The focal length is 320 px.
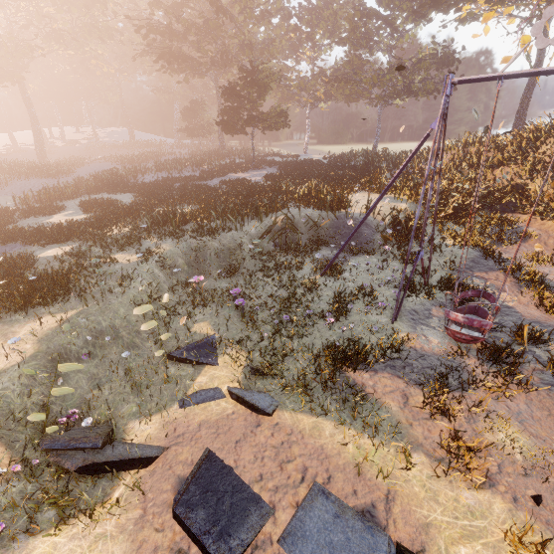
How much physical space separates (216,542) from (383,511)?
2598 mm

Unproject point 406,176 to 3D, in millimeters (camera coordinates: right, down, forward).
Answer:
(9194, -7159, 23234)

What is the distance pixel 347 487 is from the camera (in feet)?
17.4

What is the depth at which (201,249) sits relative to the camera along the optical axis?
44.8ft

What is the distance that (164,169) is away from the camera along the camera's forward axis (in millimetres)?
33596

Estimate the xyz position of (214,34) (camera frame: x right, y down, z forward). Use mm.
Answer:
(-7296, -27912, 36938)

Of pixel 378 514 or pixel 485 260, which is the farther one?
pixel 485 260

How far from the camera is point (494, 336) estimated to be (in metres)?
9.05

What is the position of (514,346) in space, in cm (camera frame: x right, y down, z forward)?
(594, 176, 816)

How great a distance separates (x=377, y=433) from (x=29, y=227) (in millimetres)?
18798

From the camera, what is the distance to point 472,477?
5.24 metres

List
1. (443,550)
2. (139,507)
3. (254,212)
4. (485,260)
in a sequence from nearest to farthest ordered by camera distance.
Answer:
(443,550) → (139,507) → (485,260) → (254,212)

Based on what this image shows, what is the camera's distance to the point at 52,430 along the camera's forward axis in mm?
5963

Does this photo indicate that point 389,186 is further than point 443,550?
Yes

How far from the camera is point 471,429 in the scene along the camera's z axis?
6.24 metres

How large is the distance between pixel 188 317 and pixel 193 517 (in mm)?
6077

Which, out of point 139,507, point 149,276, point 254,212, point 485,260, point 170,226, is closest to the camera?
point 139,507

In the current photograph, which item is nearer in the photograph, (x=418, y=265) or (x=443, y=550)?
(x=443, y=550)

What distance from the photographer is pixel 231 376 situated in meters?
7.76

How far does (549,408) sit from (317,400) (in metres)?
4.98

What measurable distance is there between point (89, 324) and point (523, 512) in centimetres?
948

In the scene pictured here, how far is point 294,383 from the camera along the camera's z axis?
7482 mm

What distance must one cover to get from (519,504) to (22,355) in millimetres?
10128
